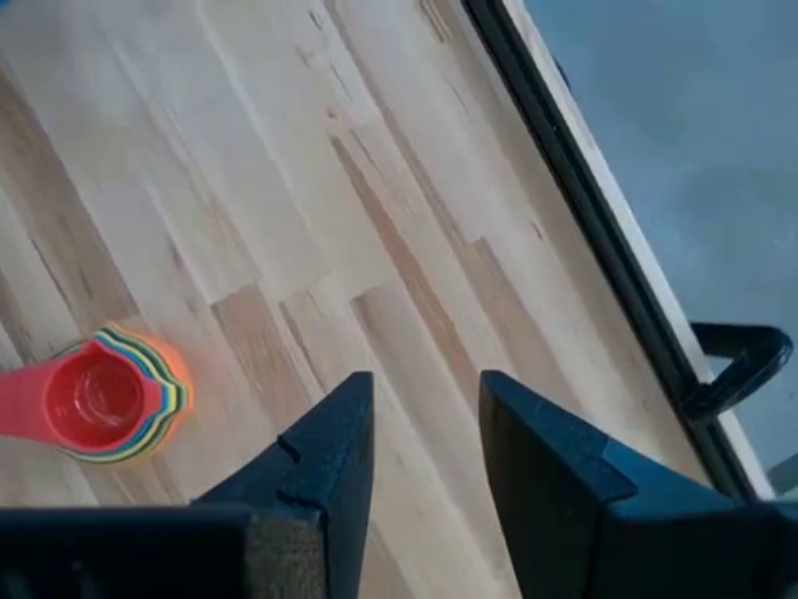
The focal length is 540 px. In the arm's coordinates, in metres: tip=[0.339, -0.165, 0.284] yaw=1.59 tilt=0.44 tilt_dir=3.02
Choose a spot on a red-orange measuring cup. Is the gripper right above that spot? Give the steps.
Red-orange measuring cup: at (97, 401)
Spot straight below the gripper: (371, 354)
Error right in the picture ≈ -0.175 m
Error up in the picture ≈ -0.029 m
Picture right, in the arm's axes = (cos(yaw), sin(yaw)) = (cos(1.59), sin(1.59)) = (-0.019, 1.000)
Picture up, in the arm's axes = (-sin(yaw), cos(yaw)) = (-1.000, -0.019)
Move = error right × picture right + error up × picture up = -0.175 × (-0.019, 1.000) + (-0.029) × (-1.000, -0.019) = (0.032, -0.174) m
New position = tip + move = (0.339, -0.165) + (0.032, -0.174) = (0.371, -0.339) m
Distance to move = √(0.032² + (-0.174)²) = 0.177 m
Lined up (within 0.02 m)? 0.177 ≥ 0.02, so no
